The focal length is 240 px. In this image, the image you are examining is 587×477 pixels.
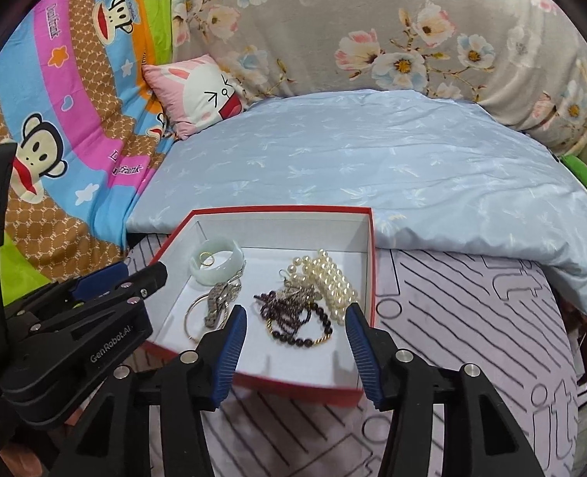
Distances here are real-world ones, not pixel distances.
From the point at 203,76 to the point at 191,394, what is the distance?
986 millimetres

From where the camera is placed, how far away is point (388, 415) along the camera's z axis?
0.141 meters

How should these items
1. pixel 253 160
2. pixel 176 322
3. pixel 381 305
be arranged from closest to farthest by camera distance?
1. pixel 381 305
2. pixel 176 322
3. pixel 253 160

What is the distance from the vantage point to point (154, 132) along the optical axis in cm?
59.6

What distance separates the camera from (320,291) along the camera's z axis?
0.248m

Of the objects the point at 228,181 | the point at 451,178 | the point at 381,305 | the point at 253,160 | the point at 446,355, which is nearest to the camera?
the point at 446,355

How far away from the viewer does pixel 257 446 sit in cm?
13.7

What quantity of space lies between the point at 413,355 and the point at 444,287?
0.191 meters

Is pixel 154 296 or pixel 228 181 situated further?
pixel 228 181

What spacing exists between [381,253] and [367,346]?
206 millimetres

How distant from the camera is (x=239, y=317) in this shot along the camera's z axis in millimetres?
108

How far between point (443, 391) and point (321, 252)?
0.203m

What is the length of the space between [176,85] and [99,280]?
0.812 metres

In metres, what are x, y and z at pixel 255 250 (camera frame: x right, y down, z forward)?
(-0.050, 0.015, 0.314)

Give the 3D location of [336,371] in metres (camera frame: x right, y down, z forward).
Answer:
(0.037, 0.113, 0.181)

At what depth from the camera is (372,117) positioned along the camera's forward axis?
61.2 cm

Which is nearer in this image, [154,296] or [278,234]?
[154,296]

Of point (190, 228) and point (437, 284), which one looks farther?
point (190, 228)

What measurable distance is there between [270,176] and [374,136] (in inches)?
10.71

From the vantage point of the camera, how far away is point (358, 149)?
1.421 ft

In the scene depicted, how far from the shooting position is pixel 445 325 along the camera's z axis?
0.188 meters

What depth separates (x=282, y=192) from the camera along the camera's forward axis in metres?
0.350

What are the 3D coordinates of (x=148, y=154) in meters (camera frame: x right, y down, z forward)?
(-0.373, -0.221, 0.514)
